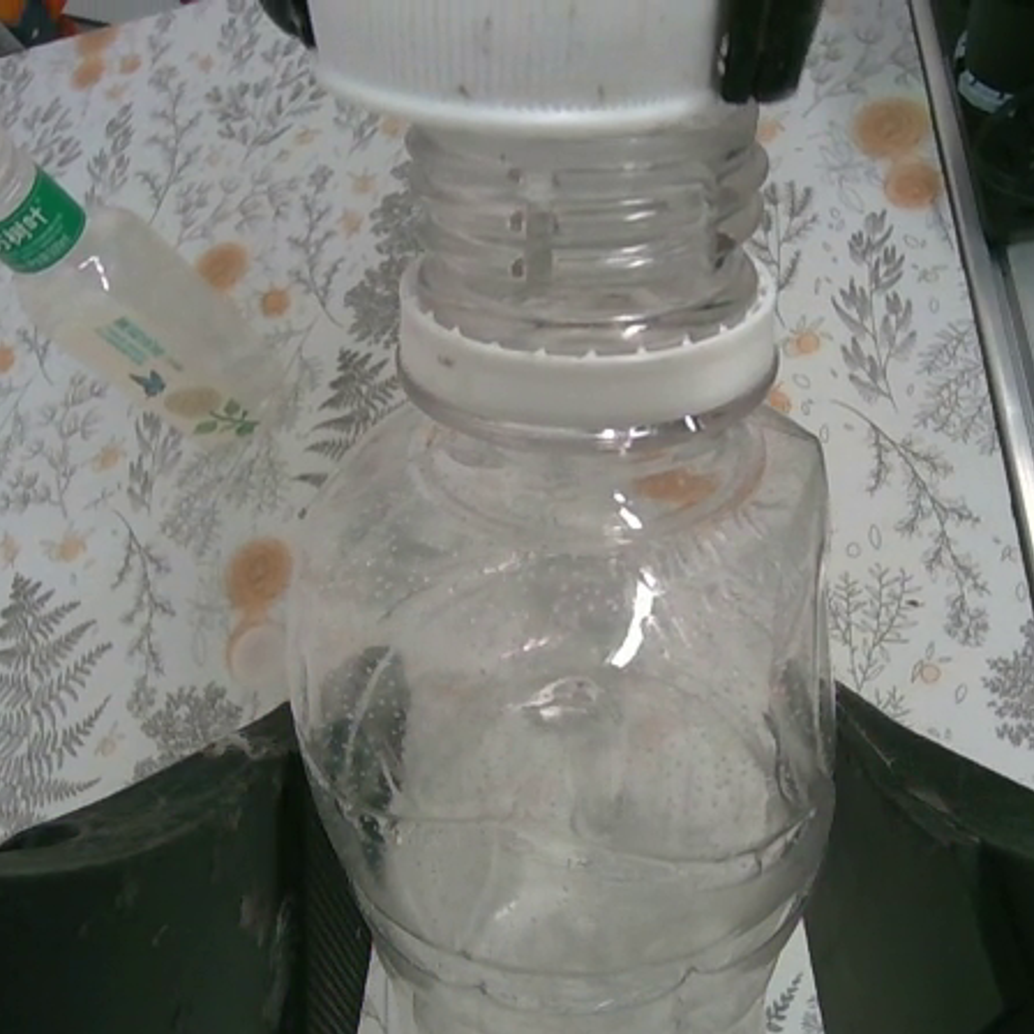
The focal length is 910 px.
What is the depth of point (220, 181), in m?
0.60
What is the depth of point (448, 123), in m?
0.06
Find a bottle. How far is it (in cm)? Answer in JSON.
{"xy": [107, 289], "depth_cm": 39.6}
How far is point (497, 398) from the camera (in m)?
0.07
